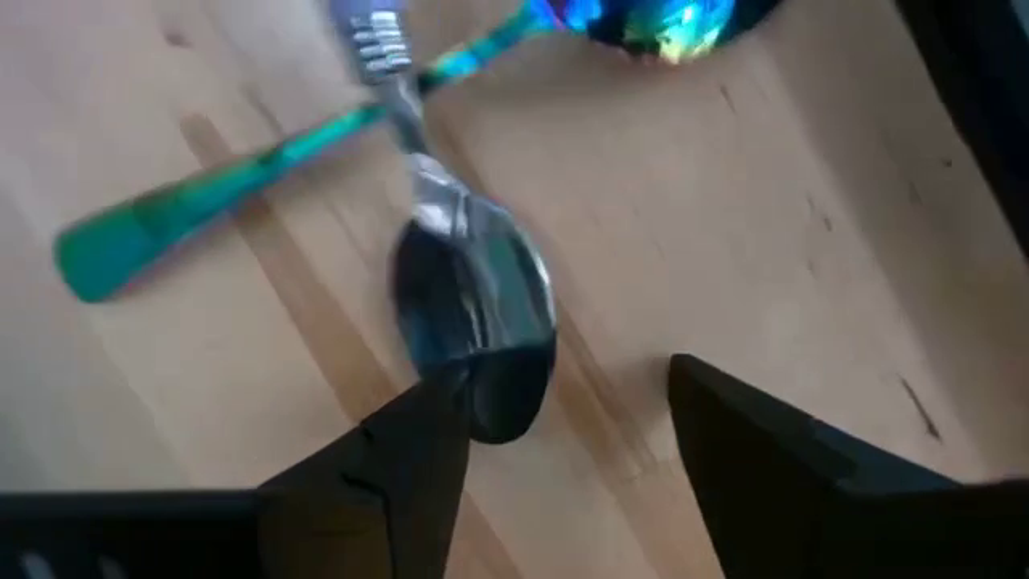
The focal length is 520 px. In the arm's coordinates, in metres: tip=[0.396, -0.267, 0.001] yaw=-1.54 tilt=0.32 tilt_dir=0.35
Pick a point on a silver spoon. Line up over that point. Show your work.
Silver spoon: pixel (467, 306)
Where the gripper would land: (574, 374)
Error right in the image ≈ -0.021 m
Error up in the image ≈ 0.016 m
Image right, in the arm's axes = (cos(yaw), sin(yaw)) = (cos(-1.54), sin(-1.54)) = (0.031, -1.000)
Image up, in the arm's axes = (-sin(yaw), cos(yaw)) = (1.000, 0.031)
Move = error right · image right + error up · image up = -0.021 · (0.031, -1.000) + 0.016 · (1.000, 0.031) = (0.015, 0.021) m
Target = tip + move = (0.396, -0.267) + (0.015, 0.021) = (0.411, -0.246) m
Distance to move = √(0.015² + 0.021²) = 0.026 m
Lined up already (within 0.02 m)? 0.026 ≥ 0.02, so no
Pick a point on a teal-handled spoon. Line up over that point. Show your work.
Teal-handled spoon: pixel (241, 177)
Where the gripper would land: (574, 374)
Error right in the image ≈ -0.070 m
Error up in the image ≈ 0.042 m
Image right, in the arm's axes = (cos(yaw), sin(yaw)) = (cos(-1.54), sin(-1.54)) = (0.031, -1.000)
Image up, in the arm's axes = (-sin(yaw), cos(yaw)) = (1.000, 0.031)
Move = error right · image right + error up · image up = -0.070 · (0.031, -1.000) + 0.042 · (1.000, 0.031) = (0.040, 0.071) m
Target = tip + move = (0.396, -0.267) + (0.040, 0.071) = (0.436, -0.196) m
Distance to move = √(0.040² + 0.071²) = 0.081 m
Lined up already (within 0.02 m)? 0.081 ≥ 0.02, so no
